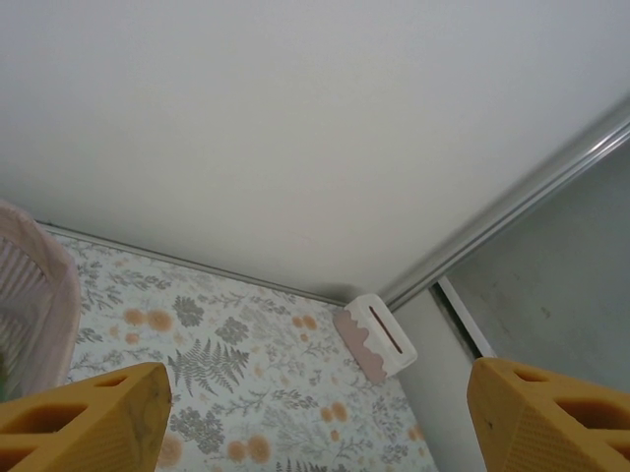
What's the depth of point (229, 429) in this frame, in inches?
22.7
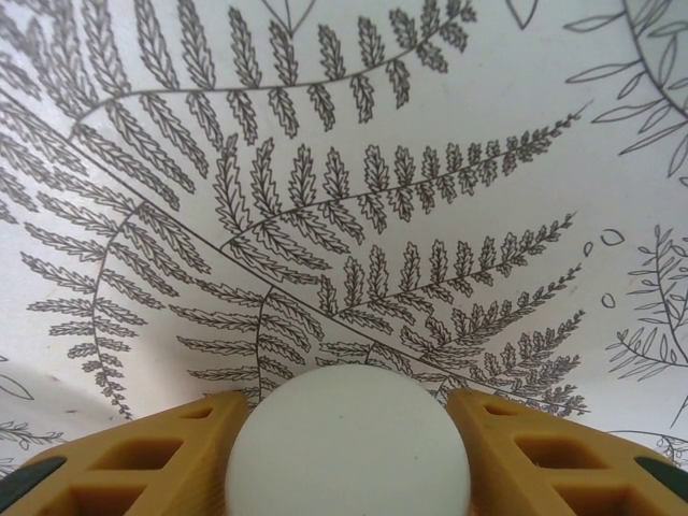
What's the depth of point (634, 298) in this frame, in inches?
3.3
